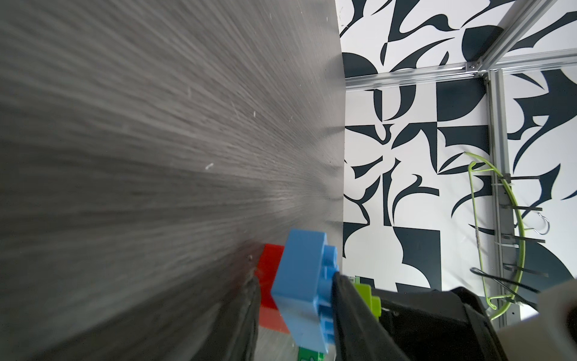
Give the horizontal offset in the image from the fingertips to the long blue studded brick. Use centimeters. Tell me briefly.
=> It comes to 0.3 cm right.
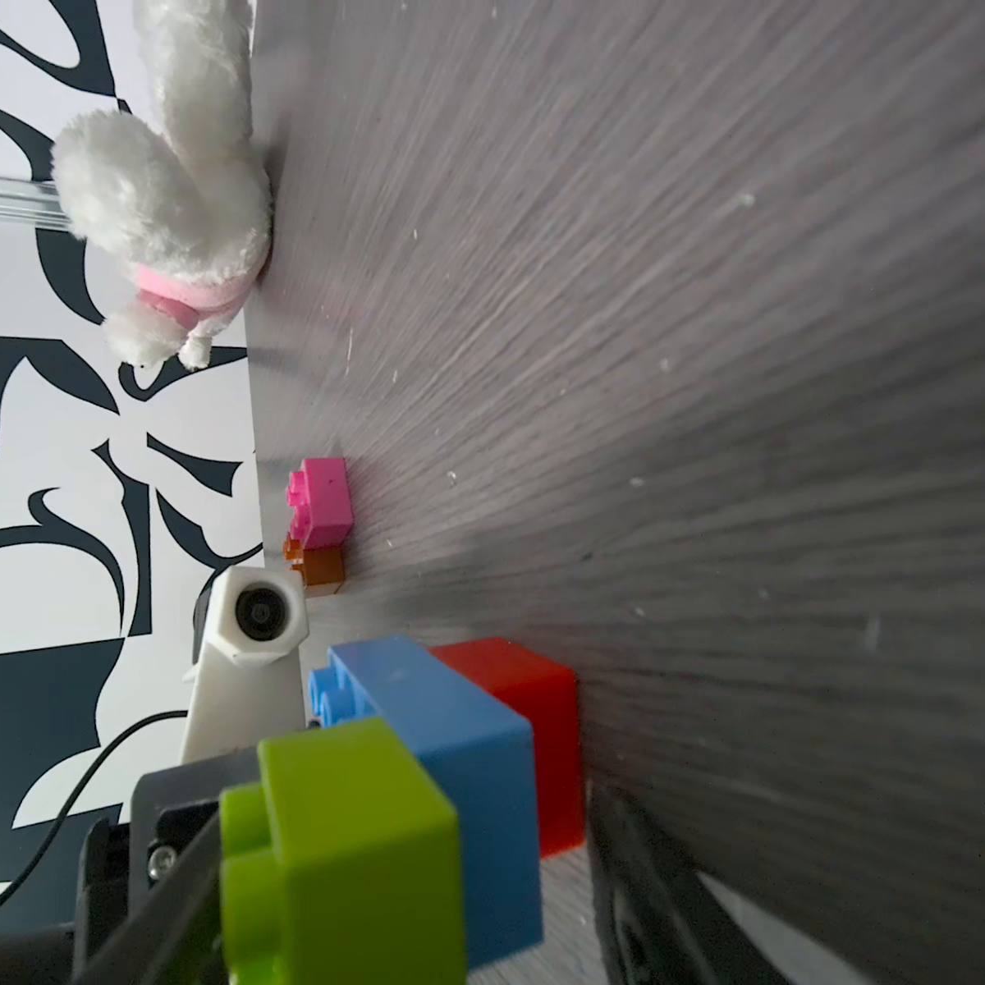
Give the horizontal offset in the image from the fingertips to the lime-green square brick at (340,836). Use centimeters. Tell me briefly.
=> It comes to 1.3 cm left.
